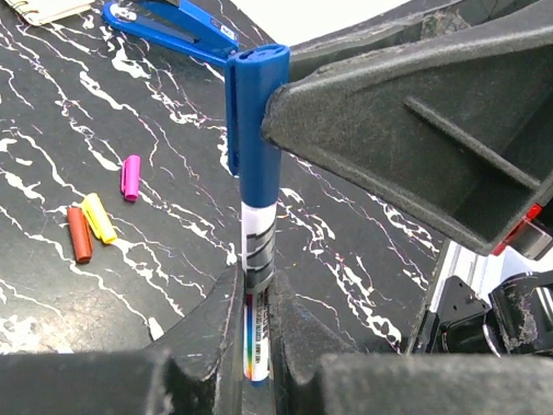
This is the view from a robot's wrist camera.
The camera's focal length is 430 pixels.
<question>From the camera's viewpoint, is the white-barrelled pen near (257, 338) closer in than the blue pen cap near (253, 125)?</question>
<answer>nope</answer>
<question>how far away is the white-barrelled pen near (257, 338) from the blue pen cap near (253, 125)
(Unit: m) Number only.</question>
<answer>0.073</answer>
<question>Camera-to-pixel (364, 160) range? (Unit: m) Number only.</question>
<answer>0.110</answer>
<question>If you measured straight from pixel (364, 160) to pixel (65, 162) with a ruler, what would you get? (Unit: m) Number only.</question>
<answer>0.316</answer>
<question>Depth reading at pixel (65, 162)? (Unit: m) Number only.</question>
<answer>0.353</answer>
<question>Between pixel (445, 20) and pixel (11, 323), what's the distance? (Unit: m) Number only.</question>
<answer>0.297</answer>
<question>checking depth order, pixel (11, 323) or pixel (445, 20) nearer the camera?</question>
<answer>pixel (445, 20)</answer>
